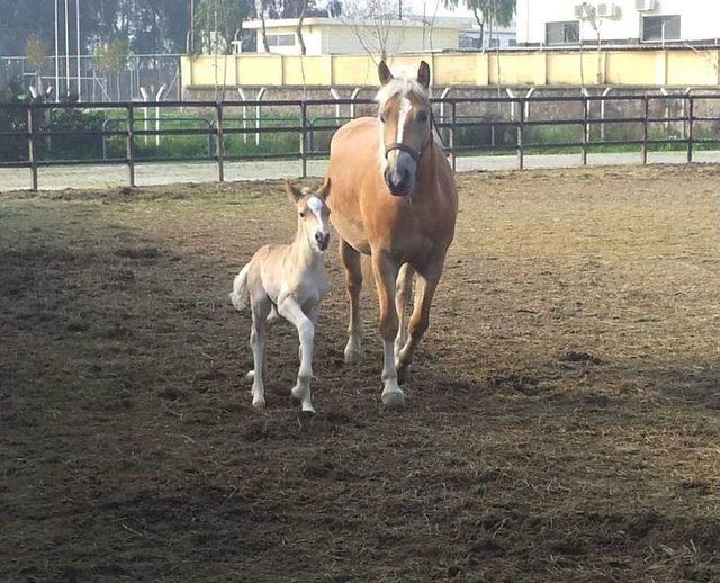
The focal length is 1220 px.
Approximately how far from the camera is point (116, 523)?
15.4 ft

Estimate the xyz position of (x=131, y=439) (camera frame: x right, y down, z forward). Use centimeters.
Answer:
(-109, 71, 583)

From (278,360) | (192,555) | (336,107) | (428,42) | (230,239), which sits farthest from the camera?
(428,42)

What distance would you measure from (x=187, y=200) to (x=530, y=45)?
4051 cm

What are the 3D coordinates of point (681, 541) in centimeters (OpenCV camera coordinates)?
(117, 91, 447)

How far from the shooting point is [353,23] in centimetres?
5891

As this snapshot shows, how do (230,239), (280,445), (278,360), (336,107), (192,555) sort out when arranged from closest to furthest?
(192,555)
(280,445)
(278,360)
(230,239)
(336,107)

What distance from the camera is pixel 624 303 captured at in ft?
30.8

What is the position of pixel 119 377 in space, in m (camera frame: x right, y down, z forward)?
(-1.38, 0.50, 7.04)

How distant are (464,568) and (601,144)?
65.4ft

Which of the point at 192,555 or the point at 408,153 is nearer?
the point at 192,555

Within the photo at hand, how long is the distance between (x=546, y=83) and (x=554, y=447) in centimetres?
3713

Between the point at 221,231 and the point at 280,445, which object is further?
the point at 221,231

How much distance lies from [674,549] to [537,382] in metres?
2.64

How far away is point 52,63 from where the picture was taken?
65.6 m

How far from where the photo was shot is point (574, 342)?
316 inches

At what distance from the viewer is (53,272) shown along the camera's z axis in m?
10.7

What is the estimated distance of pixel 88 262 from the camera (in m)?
11.4

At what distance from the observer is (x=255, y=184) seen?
1936 cm

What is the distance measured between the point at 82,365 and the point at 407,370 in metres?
1.96

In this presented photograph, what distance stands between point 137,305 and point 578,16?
154 ft

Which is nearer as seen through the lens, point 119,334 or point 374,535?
point 374,535

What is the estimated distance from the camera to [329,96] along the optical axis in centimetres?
4266
